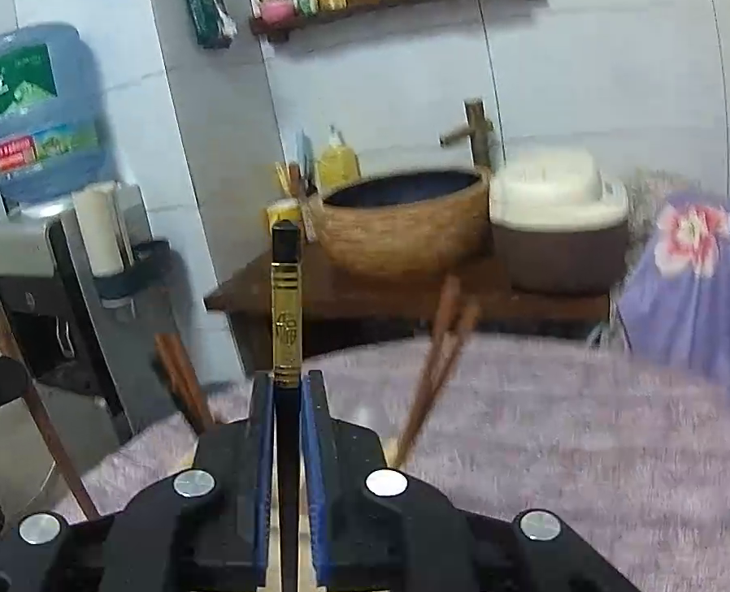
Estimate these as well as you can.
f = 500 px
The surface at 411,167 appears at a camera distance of one hundred twenty-four centimetres.
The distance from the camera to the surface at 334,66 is one hundred eighteen centimetres.
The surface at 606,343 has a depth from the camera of seventy-six centimetres.
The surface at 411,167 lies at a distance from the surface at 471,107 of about twenty-five centimetres.
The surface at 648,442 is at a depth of forty-three centimetres.
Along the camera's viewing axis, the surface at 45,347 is one hundred centimetres out.
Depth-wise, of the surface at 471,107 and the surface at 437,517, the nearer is the surface at 437,517.
